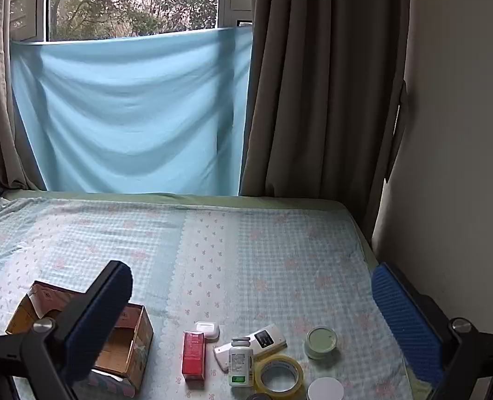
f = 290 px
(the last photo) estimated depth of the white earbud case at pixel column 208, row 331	0.591 m
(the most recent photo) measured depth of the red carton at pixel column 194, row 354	0.517 m
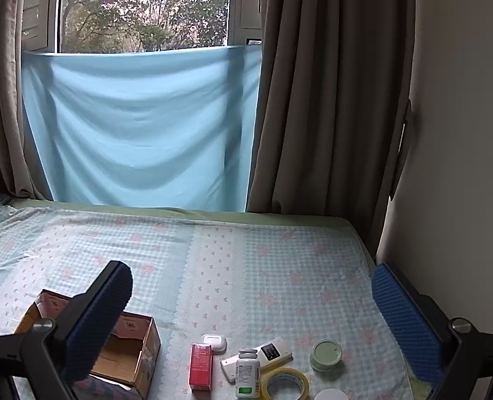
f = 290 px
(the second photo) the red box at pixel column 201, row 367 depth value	0.513 m
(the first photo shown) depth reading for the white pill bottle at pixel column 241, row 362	0.488 m
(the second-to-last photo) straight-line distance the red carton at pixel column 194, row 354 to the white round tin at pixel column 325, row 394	0.271 m
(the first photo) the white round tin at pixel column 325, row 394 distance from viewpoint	0.419 m
